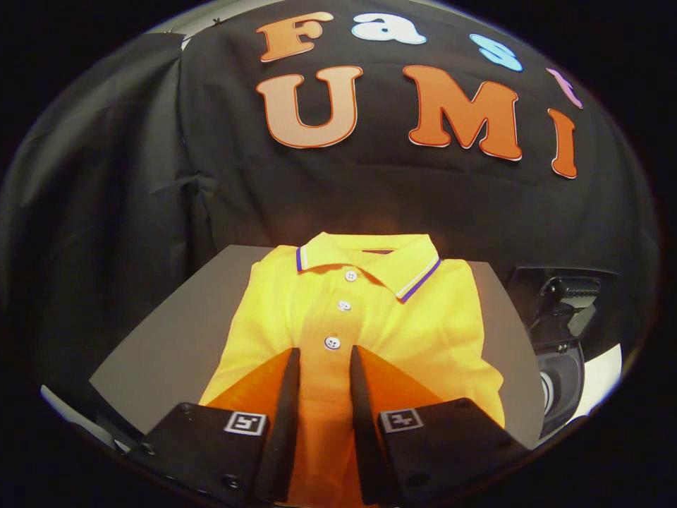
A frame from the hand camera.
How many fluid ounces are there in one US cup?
There are eight US fluid ounces in one US cup.
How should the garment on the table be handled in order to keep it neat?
Gently, keeping the fabric flat.
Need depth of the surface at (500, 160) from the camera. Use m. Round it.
0.50m.
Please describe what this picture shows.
A two-fingered gripper is positioned over a yellow polo shirt lying on a grey surface, with colourful cut-out letters displayed on a black cloth behind it.
